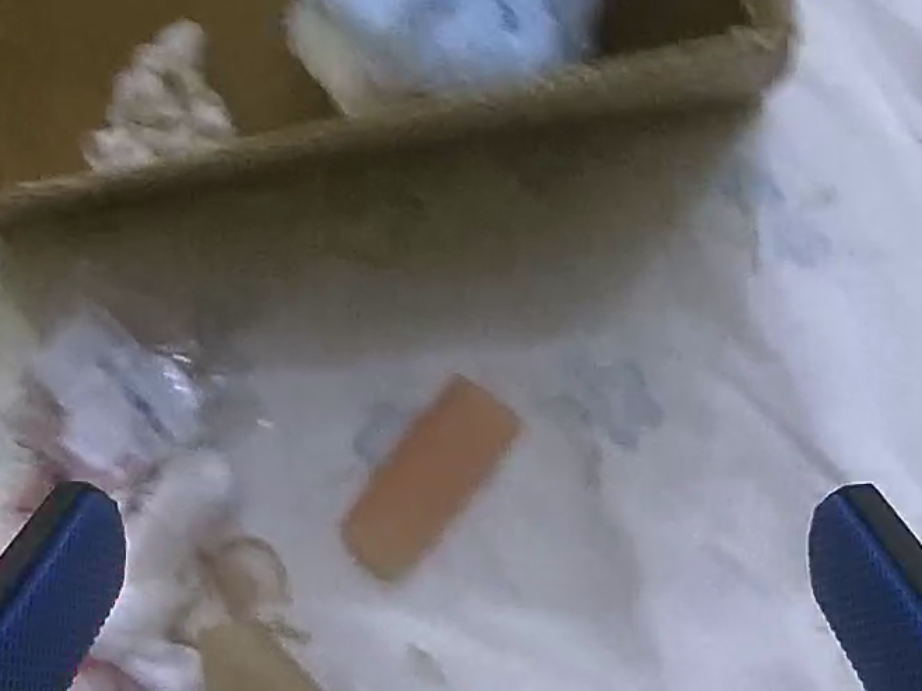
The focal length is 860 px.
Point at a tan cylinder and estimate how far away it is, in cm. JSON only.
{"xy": [431, 473], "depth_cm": 21.5}
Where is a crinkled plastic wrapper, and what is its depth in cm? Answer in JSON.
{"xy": [123, 389], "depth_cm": 22.8}
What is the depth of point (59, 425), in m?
0.226
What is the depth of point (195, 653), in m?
0.211
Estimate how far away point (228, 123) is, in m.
0.250
